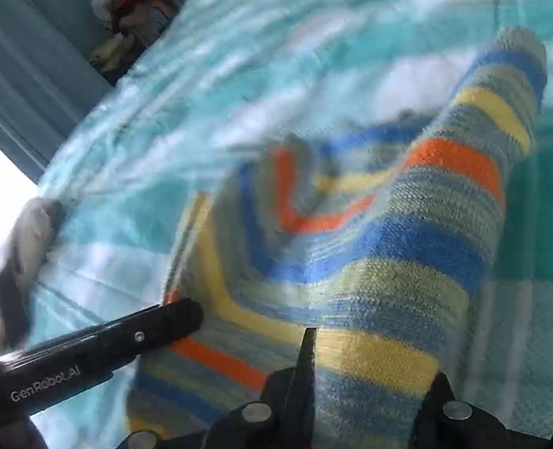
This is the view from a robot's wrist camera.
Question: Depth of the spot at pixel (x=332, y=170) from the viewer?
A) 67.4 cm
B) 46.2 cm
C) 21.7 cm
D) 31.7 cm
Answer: C) 21.7 cm

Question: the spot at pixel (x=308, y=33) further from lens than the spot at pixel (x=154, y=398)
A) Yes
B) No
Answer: A) Yes

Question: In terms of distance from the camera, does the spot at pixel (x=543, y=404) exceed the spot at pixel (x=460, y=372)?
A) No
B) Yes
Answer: A) No

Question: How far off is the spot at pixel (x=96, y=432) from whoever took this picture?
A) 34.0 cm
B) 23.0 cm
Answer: B) 23.0 cm

